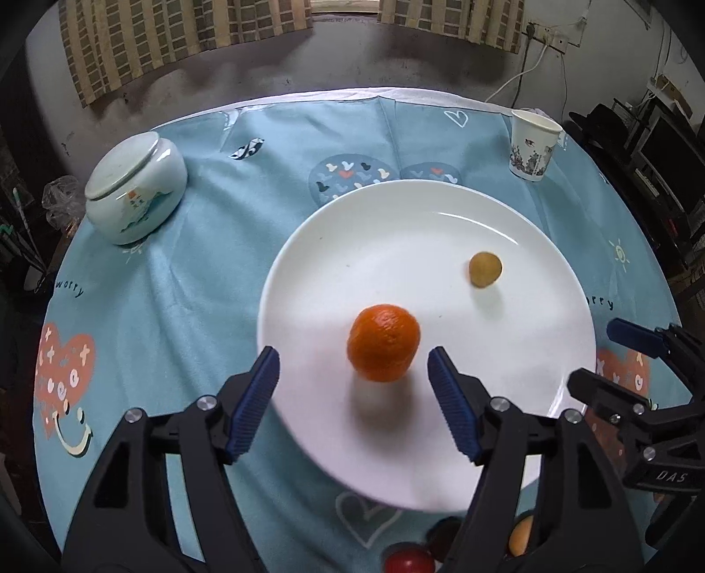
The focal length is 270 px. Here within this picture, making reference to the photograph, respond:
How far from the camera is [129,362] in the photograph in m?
0.162

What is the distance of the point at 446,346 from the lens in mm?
179

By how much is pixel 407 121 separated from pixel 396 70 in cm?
61.0

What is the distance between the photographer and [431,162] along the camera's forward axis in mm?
286

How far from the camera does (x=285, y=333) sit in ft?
0.542

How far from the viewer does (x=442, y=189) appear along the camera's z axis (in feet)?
0.750

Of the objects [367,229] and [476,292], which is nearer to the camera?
[476,292]

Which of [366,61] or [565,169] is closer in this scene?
[565,169]

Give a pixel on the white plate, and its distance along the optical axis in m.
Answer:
(397, 229), 0.225 m

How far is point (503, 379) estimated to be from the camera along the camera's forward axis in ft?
0.535

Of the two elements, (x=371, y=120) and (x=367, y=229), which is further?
(x=371, y=120)

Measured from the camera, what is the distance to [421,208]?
0.230 meters

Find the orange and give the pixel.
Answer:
[382,343]

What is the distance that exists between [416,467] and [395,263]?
0.495 feet

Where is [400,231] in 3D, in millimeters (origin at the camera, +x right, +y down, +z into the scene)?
(41, -40, 226)

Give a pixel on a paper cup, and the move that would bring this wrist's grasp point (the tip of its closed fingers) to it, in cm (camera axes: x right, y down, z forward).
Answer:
(532,146), offset (21.9, -19.6, 11.5)

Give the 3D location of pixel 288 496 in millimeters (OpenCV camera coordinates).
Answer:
(-39, 133, 123)

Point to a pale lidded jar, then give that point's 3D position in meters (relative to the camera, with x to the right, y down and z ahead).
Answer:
(135, 187), at (-0.208, -0.087, 0.186)

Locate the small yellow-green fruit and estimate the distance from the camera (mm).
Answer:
(485, 269), 182 mm

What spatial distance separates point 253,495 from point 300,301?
14.0 cm

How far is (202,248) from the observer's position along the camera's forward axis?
222 mm

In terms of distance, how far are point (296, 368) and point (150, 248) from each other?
201 mm
